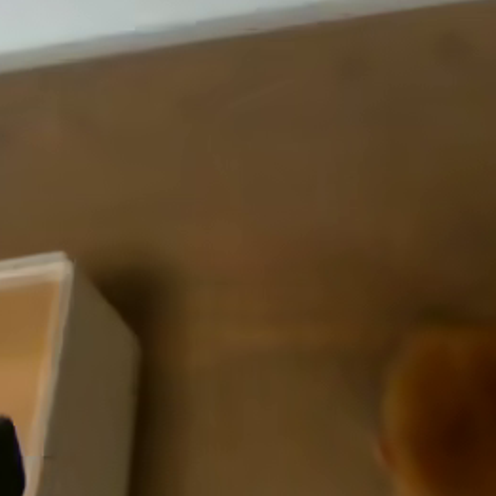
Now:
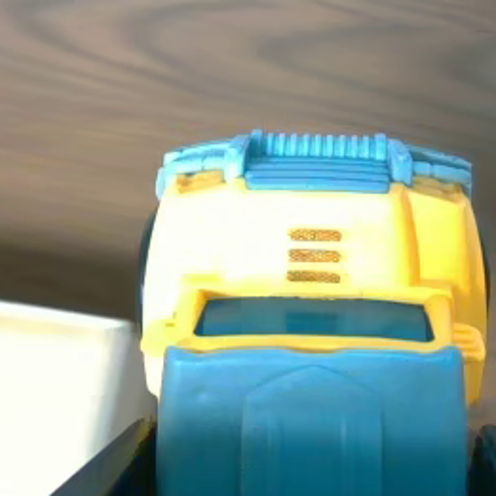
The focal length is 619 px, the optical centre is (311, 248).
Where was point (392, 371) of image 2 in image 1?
moved
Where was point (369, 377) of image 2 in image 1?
moved
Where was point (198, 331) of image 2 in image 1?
moved
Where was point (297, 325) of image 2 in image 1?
moved
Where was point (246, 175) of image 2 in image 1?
moved
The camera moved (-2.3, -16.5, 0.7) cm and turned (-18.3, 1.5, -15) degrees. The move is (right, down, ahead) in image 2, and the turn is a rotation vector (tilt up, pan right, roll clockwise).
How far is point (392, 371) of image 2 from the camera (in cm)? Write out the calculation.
Same point in image 1: it moved, so can't triangulate
Depth by eye: about 7.9 cm
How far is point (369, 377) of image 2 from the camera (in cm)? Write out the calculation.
Same point in image 1: it moved, so can't triangulate
Depth by eye: about 7.9 cm
